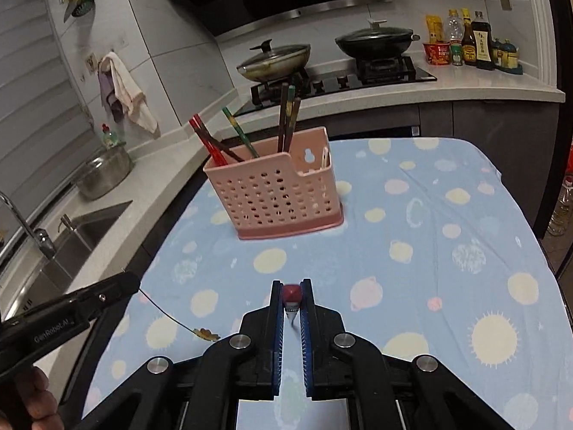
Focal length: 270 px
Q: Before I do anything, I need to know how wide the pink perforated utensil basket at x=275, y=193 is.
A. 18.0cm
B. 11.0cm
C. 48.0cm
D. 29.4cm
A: A.
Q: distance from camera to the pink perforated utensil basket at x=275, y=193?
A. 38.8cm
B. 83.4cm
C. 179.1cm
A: A.
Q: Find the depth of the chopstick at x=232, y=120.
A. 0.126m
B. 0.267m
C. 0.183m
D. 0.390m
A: D.
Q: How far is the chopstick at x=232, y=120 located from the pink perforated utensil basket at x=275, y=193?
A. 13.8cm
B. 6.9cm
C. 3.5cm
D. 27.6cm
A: A.
